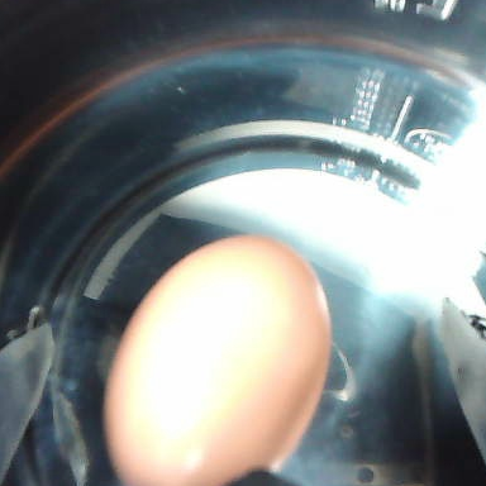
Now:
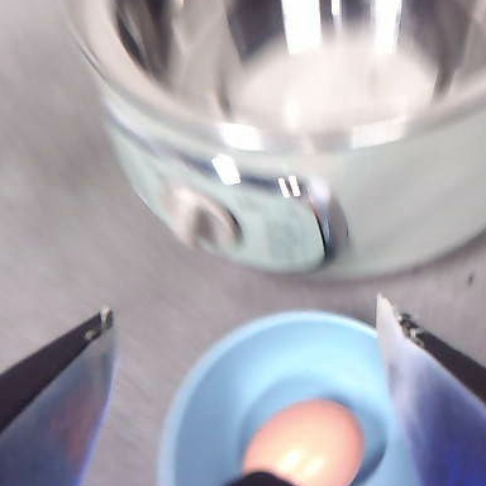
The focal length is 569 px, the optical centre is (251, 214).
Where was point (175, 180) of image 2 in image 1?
out of view
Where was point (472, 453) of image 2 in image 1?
on the gripper
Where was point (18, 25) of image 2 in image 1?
out of view
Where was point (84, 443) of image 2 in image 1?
on the gripper
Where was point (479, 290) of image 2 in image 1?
out of view
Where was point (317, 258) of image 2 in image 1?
out of view
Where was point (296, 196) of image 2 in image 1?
out of view
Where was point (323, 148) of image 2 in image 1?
out of view
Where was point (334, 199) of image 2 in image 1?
out of view
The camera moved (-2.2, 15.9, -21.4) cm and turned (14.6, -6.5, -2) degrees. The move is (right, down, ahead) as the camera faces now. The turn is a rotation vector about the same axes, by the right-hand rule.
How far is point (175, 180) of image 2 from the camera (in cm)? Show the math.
In image 1: out of view, so can't triangulate
Estimated depth ≈ 24.7 cm
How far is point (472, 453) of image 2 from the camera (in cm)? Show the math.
In image 1: it moves with the camera, so can't triangulate
Estimated depth ≈ 9.2 cm
